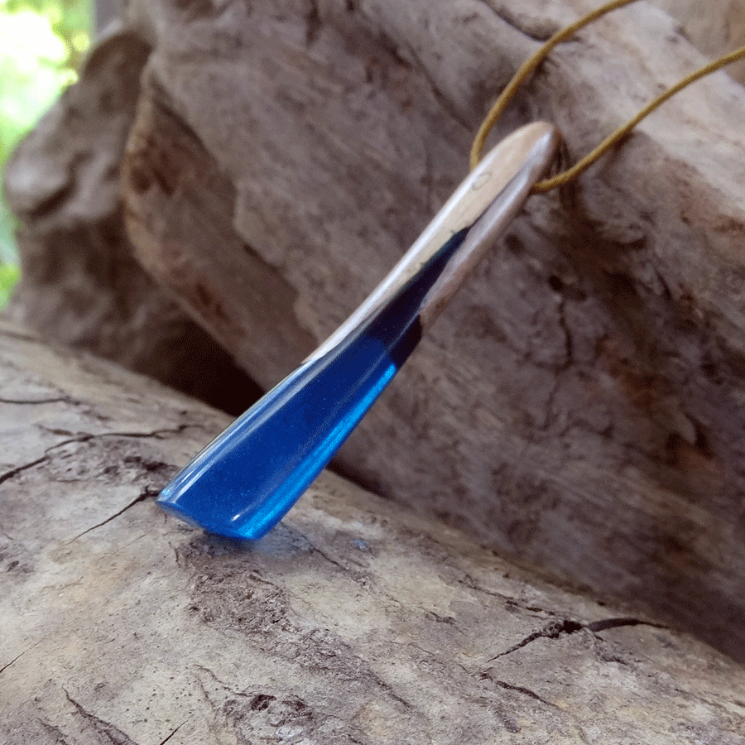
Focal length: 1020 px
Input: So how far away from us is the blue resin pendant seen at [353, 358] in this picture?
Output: 0.105m
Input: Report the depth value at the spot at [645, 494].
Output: 0.130m
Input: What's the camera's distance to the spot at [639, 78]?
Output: 0.120m
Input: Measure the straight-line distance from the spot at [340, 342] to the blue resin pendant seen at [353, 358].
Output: 0.002m
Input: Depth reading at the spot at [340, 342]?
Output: 0.106m
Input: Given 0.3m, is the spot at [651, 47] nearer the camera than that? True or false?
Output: true
